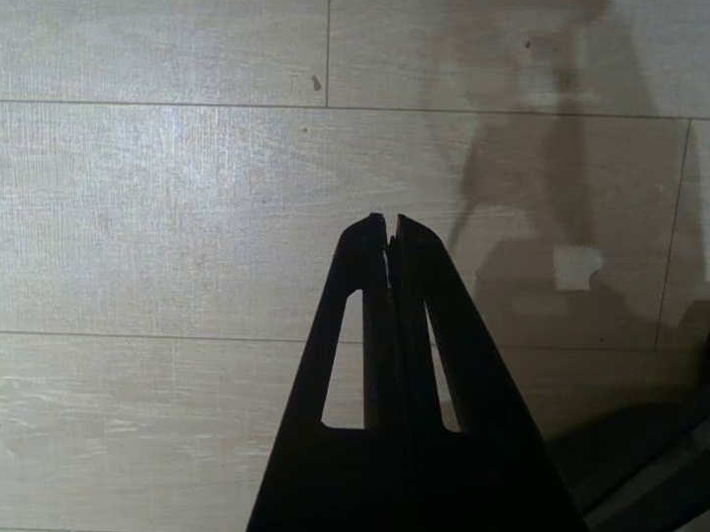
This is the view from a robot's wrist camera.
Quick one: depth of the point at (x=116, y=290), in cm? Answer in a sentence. Along the camera's viewing axis, the point at (x=116, y=290) is 54 cm out.
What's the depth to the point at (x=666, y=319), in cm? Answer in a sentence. Looking through the camera, the point at (x=666, y=319) is about 55 cm away.
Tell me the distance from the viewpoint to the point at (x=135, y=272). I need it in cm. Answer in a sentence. The estimated depth of the point at (x=135, y=272) from the camera is 54 cm.
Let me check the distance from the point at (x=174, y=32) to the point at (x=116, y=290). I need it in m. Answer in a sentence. The estimated distance from the point at (x=116, y=290) to the point at (x=174, y=32) is 0.22 m.
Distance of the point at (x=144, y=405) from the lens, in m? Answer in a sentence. The point at (x=144, y=405) sits 0.56 m from the camera.
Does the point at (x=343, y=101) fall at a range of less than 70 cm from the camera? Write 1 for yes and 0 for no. 1
